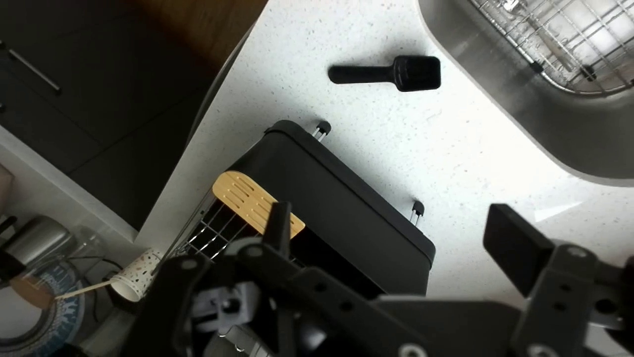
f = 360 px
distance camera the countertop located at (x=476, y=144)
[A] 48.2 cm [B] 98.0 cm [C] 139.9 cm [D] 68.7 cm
A
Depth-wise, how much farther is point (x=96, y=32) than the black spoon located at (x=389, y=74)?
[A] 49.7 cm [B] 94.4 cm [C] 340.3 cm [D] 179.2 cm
B
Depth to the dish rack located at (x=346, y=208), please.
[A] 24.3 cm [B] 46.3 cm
B
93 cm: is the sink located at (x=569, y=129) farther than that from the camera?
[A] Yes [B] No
B
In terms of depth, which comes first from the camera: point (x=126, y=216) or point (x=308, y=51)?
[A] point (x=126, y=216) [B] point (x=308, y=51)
B
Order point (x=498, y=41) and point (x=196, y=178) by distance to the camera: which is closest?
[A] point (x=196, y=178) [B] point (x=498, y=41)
B
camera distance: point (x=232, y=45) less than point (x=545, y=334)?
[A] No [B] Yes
A
